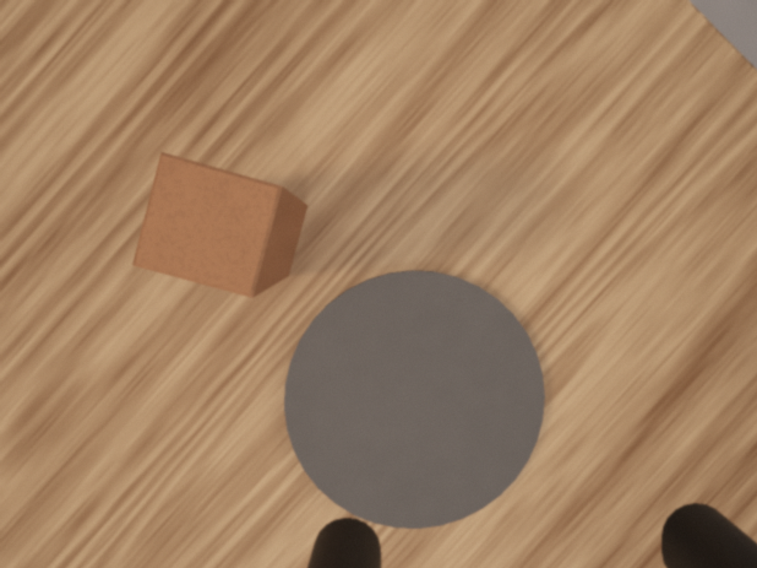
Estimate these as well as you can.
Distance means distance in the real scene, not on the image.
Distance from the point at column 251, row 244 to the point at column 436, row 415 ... 12.6 cm
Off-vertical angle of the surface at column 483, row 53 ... 90 degrees
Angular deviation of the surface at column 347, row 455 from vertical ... 90 degrees
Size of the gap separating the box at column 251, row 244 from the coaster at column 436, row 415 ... 1.8 cm
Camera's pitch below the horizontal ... 86 degrees
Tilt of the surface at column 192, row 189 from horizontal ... 0 degrees
